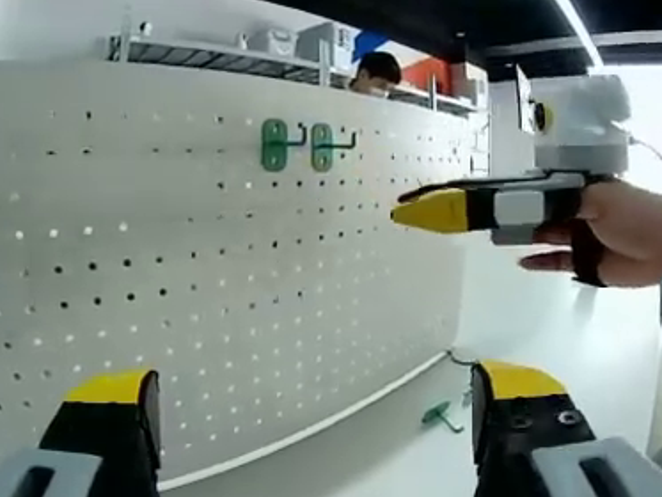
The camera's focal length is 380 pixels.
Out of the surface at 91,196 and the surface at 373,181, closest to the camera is the surface at 91,196.
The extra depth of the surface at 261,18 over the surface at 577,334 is 2183 millimeters.
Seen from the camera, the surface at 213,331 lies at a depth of 298 millimeters.
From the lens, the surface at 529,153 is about 4650 millimeters away.
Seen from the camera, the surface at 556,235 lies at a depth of 262 millimeters.
